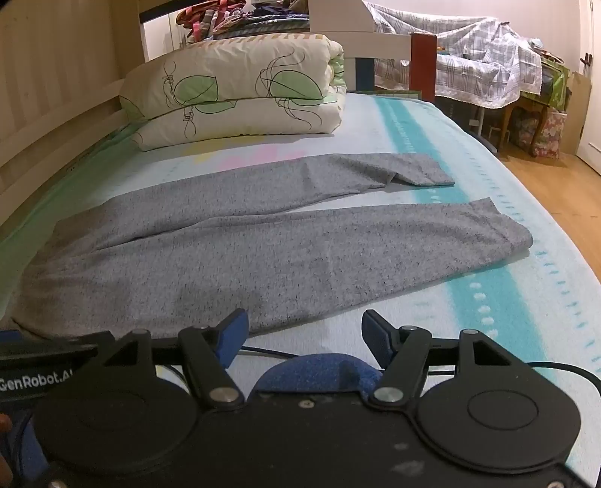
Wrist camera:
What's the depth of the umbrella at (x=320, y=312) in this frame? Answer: no umbrella in view
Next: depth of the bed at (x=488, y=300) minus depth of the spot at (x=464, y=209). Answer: -14.9 centimeters
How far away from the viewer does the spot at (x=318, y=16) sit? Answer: 82.4 centimeters
